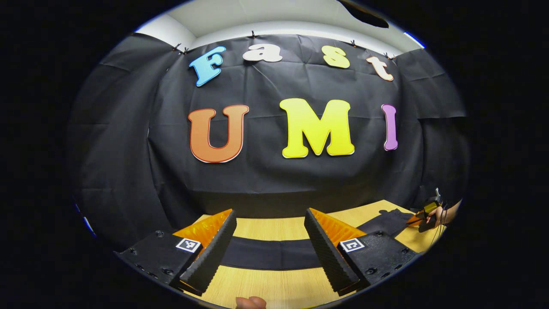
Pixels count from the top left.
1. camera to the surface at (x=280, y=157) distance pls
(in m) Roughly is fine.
0.47 meters
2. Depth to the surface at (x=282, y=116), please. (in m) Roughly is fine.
0.48 meters
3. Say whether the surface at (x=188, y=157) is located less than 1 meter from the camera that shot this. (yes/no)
yes
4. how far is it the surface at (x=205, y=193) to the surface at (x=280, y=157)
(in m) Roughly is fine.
0.34 meters
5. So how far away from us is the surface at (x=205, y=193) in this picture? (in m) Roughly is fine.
0.49 meters
